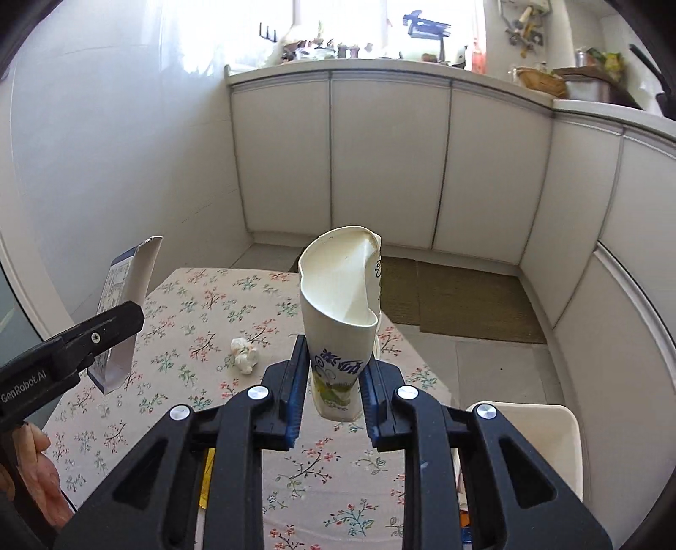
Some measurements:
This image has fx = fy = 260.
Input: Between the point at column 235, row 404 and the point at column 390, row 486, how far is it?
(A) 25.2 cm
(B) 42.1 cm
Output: (A) 25.2 cm
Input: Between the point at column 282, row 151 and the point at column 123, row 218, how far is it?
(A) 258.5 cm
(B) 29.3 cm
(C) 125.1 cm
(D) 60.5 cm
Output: (D) 60.5 cm
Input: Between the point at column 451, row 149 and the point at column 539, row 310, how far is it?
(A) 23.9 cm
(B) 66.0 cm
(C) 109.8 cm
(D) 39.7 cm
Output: (B) 66.0 cm
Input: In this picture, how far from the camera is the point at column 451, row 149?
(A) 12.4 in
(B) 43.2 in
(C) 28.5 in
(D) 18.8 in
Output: (C) 28.5 in
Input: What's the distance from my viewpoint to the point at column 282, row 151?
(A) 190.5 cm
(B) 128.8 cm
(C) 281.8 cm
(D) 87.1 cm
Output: (D) 87.1 cm
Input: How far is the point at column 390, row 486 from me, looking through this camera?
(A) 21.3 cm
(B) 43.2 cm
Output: (A) 21.3 cm
